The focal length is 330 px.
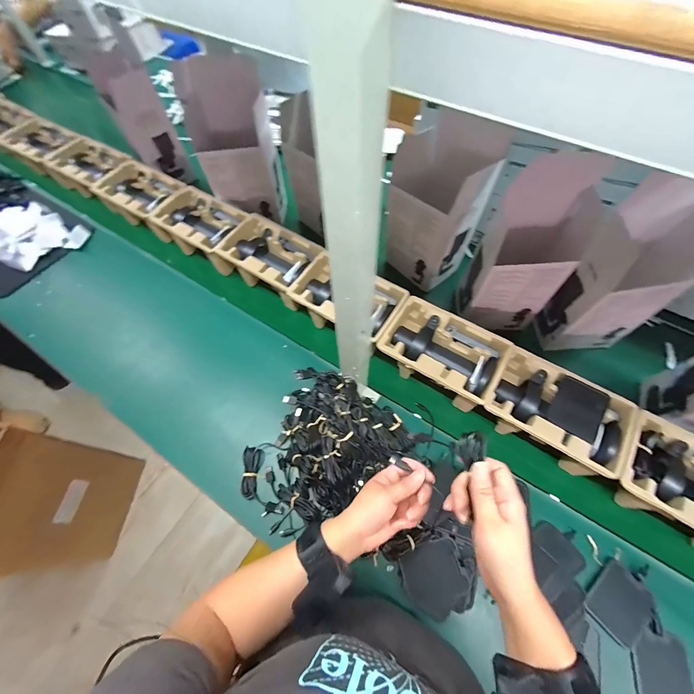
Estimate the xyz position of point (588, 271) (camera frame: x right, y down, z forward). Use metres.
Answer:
(0.428, -0.133, 0.577)

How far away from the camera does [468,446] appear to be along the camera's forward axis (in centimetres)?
35.0

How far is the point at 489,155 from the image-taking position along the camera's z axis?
0.56m

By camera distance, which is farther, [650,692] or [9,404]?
[9,404]

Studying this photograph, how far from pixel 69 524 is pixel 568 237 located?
1.52m

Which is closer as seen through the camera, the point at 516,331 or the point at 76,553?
the point at 516,331

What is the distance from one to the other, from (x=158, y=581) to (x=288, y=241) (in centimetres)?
131.6

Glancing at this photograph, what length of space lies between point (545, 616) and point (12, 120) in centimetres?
169.7

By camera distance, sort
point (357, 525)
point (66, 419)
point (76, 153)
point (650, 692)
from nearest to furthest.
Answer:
point (357, 525), point (650, 692), point (76, 153), point (66, 419)

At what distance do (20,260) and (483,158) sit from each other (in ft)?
3.71

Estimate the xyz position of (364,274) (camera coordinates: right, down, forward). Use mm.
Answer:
(19, -81, 363)

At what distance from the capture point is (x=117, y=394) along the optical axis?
694 mm

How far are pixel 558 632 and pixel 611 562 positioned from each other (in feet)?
1.21

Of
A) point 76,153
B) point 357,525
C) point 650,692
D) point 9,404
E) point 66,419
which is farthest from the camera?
point 66,419

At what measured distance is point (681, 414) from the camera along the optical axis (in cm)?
55.2

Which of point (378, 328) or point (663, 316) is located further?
point (663, 316)

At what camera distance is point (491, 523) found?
1.028 ft

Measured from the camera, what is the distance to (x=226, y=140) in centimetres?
82.7

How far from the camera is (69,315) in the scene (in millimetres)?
799

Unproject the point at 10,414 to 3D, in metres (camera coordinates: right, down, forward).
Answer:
(-1.403, 0.283, 1.356)

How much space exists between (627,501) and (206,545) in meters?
1.22

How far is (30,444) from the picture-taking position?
0.89 meters

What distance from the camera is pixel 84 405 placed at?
1.56 m
